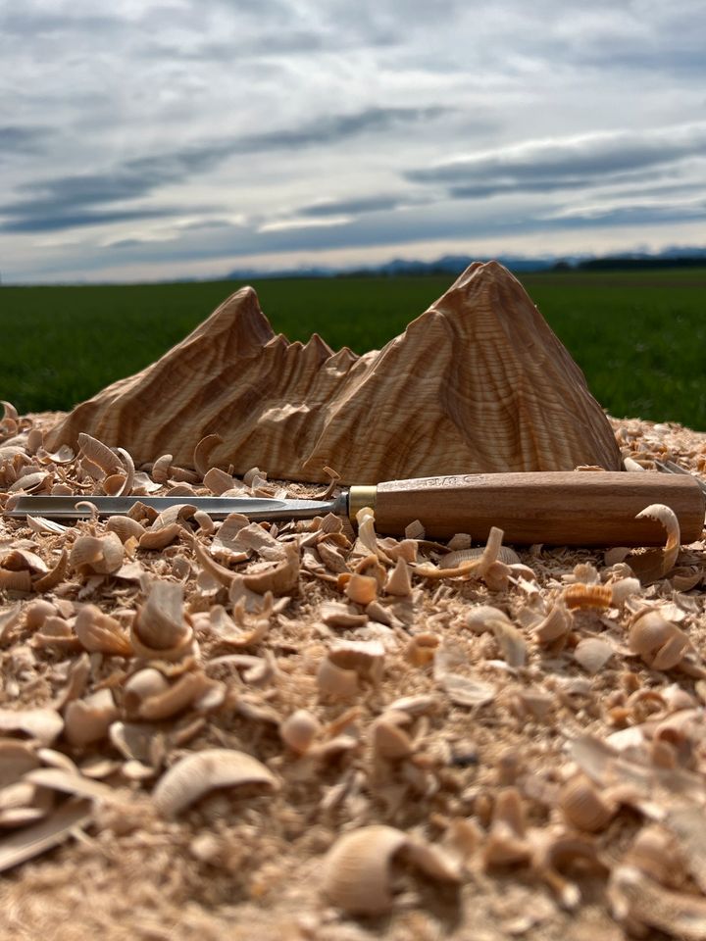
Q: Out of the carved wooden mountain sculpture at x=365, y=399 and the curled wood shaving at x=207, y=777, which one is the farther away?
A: The carved wooden mountain sculpture.
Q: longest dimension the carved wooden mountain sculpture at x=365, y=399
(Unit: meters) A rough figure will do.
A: 0.19 m.
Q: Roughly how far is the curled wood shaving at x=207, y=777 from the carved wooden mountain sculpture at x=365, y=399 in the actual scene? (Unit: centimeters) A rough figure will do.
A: 21 cm.
